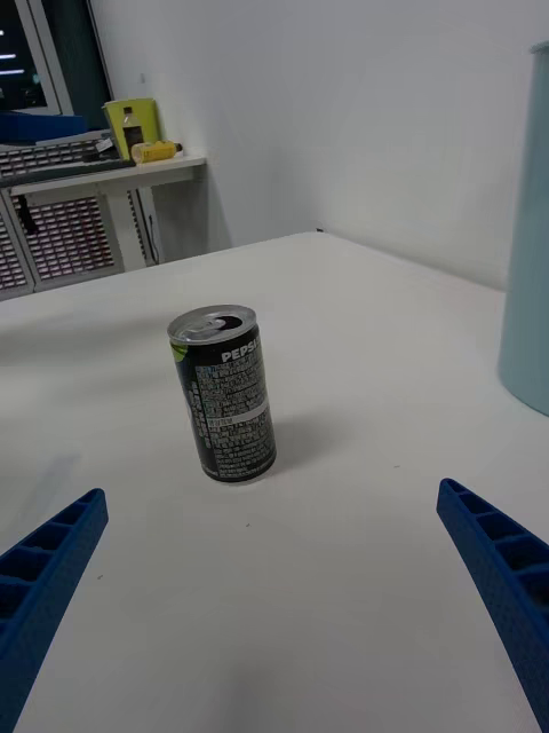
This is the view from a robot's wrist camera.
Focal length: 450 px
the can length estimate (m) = 0.11
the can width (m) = 0.05
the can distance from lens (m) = 0.26
